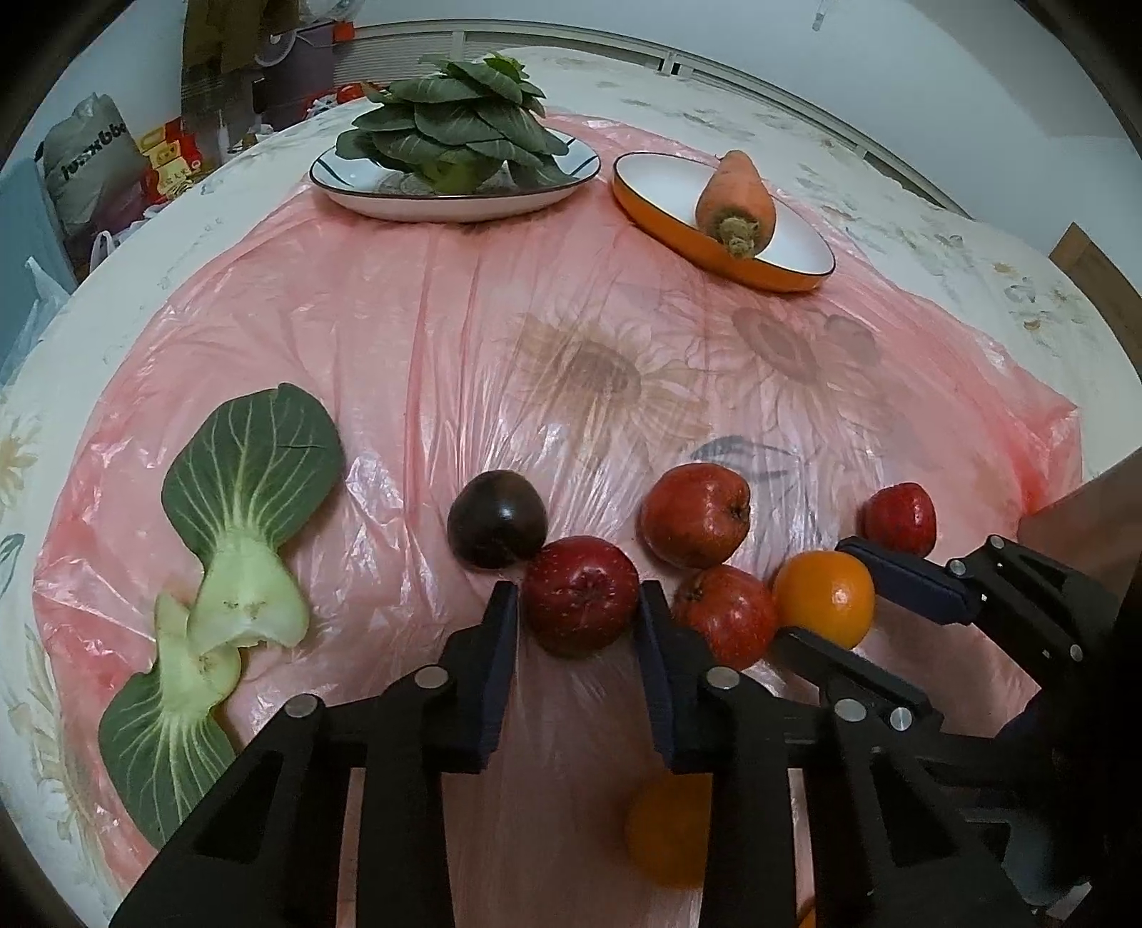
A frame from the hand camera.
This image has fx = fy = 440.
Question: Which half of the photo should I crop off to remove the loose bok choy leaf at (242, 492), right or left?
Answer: left

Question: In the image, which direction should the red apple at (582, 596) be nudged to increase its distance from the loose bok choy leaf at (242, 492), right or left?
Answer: right

